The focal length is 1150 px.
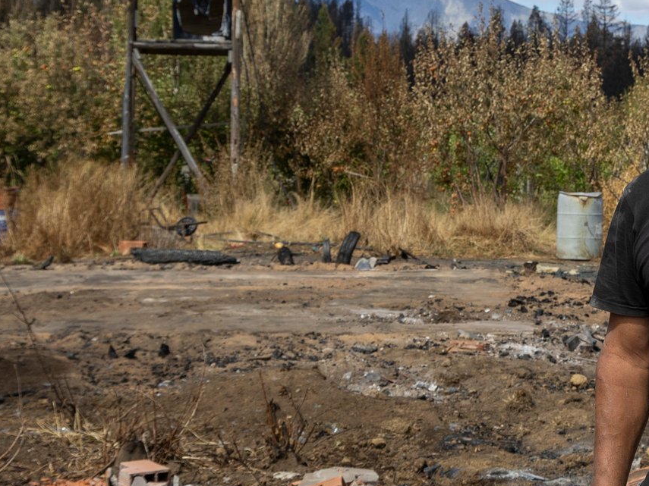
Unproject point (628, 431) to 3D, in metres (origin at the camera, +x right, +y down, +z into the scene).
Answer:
(0.68, 0.42, 2.51)

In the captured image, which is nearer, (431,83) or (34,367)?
(34,367)

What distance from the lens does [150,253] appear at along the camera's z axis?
14.2m

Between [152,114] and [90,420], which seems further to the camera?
[152,114]

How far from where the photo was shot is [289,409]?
21.8ft

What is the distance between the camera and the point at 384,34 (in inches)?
984

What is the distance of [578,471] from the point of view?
5618 millimetres

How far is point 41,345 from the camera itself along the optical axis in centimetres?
866

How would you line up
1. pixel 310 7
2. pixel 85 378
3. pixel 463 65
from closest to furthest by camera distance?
pixel 85 378
pixel 463 65
pixel 310 7

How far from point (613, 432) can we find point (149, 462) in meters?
3.13

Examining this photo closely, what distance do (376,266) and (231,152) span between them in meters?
4.89

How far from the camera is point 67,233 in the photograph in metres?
14.9

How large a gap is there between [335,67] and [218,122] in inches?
150

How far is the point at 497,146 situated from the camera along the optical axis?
17.8m

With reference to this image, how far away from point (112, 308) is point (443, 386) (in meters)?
4.12

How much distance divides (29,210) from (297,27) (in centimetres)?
986

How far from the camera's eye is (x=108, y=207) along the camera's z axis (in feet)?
50.3

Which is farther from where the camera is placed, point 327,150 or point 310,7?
point 310,7

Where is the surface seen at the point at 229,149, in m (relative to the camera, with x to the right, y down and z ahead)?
(-1.55, -1.53, 18.95)

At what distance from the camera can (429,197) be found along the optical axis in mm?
18038

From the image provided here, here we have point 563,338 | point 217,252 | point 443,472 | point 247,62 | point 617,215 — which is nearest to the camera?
point 617,215

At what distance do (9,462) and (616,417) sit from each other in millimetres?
3513

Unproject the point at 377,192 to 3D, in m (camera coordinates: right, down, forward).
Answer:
(0.84, -0.80, 18.02)
